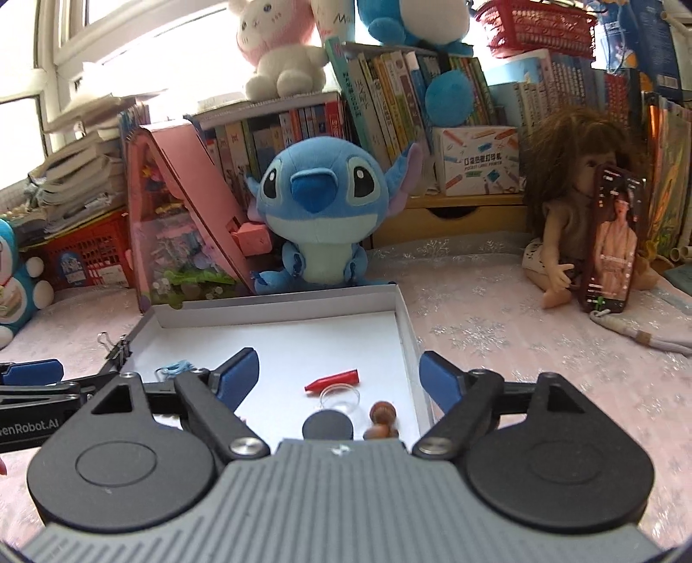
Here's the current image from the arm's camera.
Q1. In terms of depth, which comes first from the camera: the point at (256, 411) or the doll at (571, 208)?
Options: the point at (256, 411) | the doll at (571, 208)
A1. the point at (256, 411)

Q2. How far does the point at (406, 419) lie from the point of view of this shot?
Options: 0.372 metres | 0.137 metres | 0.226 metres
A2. 0.226 metres

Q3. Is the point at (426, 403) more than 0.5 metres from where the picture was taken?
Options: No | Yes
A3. No

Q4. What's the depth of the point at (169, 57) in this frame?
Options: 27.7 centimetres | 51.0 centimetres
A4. 51.0 centimetres

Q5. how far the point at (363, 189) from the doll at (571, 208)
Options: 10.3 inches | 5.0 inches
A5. 10.3 inches

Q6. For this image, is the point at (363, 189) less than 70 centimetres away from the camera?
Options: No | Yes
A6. Yes

